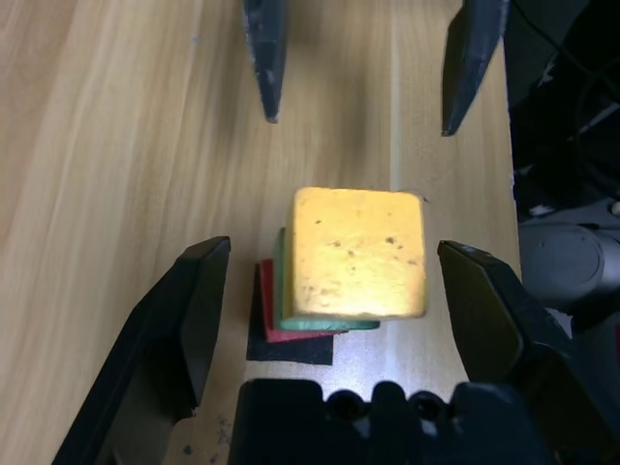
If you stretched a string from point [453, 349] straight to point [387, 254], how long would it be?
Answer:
About 15.7 cm
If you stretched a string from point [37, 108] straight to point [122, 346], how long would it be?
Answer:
About 22.9 cm
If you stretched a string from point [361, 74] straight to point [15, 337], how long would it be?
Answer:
About 26.6 cm
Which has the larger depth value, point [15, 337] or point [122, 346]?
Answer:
Point [15, 337]
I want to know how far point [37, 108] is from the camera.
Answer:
About 23.4 cm
